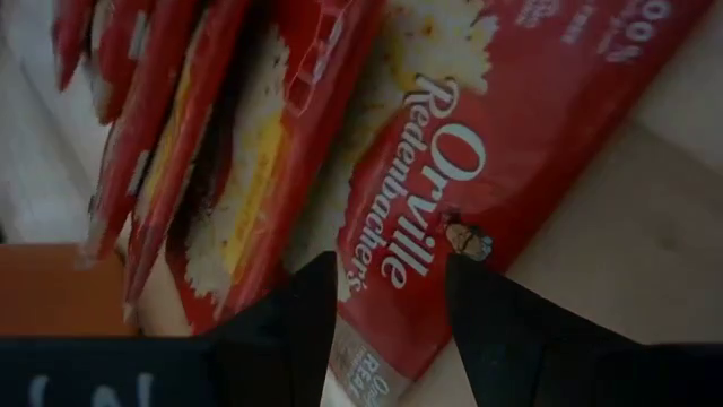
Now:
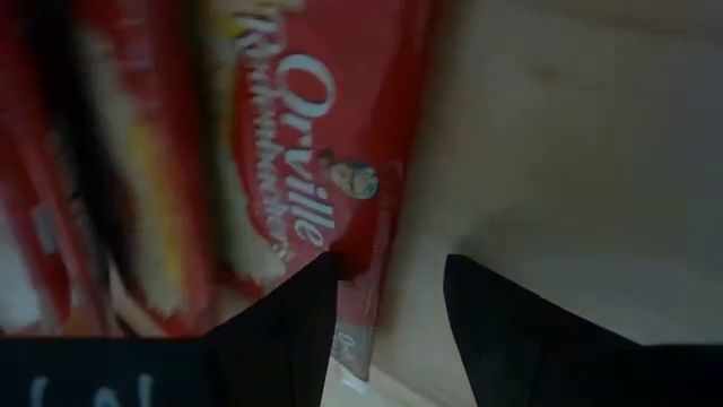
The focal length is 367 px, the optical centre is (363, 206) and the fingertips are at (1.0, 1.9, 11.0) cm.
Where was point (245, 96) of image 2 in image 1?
[396, 139]
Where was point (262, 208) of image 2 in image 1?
[357, 235]
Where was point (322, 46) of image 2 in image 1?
[487, 128]
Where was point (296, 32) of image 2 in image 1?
[466, 108]
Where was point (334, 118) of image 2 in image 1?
[471, 187]
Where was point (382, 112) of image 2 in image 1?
[519, 199]
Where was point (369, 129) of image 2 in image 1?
[500, 208]
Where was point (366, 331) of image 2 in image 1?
[405, 384]
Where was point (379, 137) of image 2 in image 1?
[504, 217]
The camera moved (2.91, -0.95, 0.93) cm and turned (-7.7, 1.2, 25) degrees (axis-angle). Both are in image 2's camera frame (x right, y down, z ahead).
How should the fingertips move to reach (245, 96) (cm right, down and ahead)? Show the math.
Same point in image 1: (396, 139)
Lens distortion: small
With the camera's turn undone = (396, 139) rotated by (7.7, -1.2, -25) degrees = (346, 82)
Disparity in x = 346 − 245 = 101 px
Pixels from centre = 346 − 363 = -17 px
Depth = (focal length × move right − pixels from centre × move ahead) / disparity = (367 × 2.91 − (-17) × 0.93) / 101 = (1067.97 − (-15.81)) / 101 = 1083.78 / 101 = 10.7 cm
Right of the camera = (x − centre x) × depth / focal length = (245 − 363) × 10.7 / 367 = -3.4 cm
Down from the camera = (y − centre y) × depth / focal length = (96 − 206) × 10.7 / 367 = -3.2 cm
From the fingertips = (right, down, depth) − fingertips = (-3.4, -3.2, 10.7) − (1.0, 1.9, 11.0) = (-4.4, -5.1, -0.3) cm
Between the fingers? no
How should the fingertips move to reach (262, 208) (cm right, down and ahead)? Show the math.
Same point in image 1: (357, 235)
Lens distortion: small
With the camera's turn undone = (357, 235) rotated by (7.7, -1.2, -25) degrees = (352, 189)
Disparity in x = 352 − 262 = 90 px
Pixels from centre = 352 − 363 = -11 px
Depth = (focal length × move right − pixels from centre × move ahead) / disparity = (367 × 2.91 − (-11) × 0.93) / 90 = (1067.97 − (-10.23)) / 90 = 1078.2 / 90 = 12.0 cm
Right of the camera = (x − centre x) × depth / focal length = (262 − 363) × 12.0 / 367 = -3.3 cm
Down from the camera = (y − centre y) × depth / focal length = (208 − 206) × 12.0 / 367 = 0.1 cm
From the fingertips = (right, down, depth) − fingertips = (-3.3, 0.1, 12.0) − (1.0, 1.9, 11.0) = (-4.3, -1.8, 1.0) cm
Between the fingers? no
